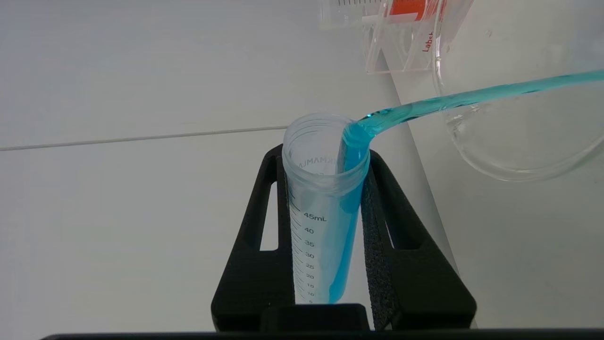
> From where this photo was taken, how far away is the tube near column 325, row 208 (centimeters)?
11.3 centimeters
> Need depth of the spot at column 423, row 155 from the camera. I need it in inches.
15.9 inches
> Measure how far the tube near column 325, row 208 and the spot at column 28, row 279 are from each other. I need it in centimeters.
39.3 centimeters
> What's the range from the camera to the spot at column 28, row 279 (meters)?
0.332 meters
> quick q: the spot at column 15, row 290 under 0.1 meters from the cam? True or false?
false
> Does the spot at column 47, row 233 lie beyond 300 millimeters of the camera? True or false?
true
